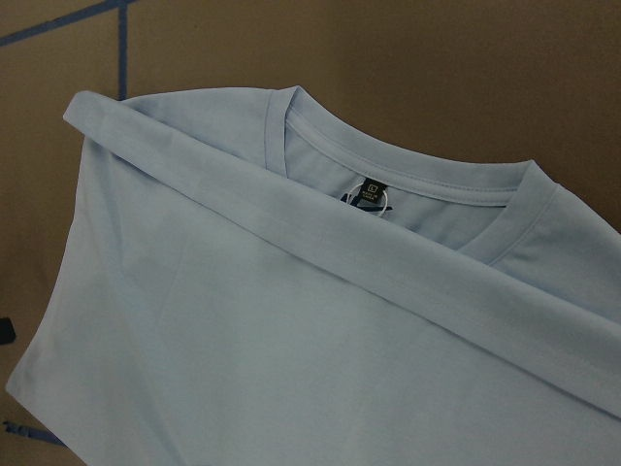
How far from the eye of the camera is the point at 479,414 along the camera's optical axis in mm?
266

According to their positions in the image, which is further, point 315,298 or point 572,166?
point 315,298

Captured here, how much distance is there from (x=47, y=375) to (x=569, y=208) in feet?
1.490

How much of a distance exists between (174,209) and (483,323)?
24.7 centimetres

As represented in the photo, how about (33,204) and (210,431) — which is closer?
(210,431)

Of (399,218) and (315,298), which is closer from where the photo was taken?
(399,218)

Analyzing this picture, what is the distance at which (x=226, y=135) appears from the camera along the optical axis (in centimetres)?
34.5

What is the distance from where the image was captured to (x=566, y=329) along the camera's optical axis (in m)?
0.246

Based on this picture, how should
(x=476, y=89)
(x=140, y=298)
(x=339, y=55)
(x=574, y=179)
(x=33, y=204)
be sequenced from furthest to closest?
(x=33, y=204) > (x=140, y=298) > (x=339, y=55) > (x=476, y=89) > (x=574, y=179)

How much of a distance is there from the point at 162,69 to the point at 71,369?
280mm

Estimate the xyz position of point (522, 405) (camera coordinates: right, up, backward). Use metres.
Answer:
(0.121, -0.100, -0.257)

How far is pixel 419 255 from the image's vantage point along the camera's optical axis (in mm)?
282

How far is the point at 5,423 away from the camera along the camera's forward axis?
45.3 centimetres

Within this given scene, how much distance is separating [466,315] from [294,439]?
149mm

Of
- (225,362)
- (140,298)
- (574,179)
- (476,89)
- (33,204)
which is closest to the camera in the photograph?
(574,179)

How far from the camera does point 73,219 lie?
413 millimetres

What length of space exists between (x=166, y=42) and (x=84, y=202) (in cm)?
16.0

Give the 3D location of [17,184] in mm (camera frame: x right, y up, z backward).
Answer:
(-295, 47, -450)

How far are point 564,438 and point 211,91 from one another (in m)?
0.329

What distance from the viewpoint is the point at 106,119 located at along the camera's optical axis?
389 mm

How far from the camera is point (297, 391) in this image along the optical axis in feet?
1.032

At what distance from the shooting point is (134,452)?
377 mm

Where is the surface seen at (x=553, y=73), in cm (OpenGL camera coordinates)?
(13.7, 9.0, -25.4)
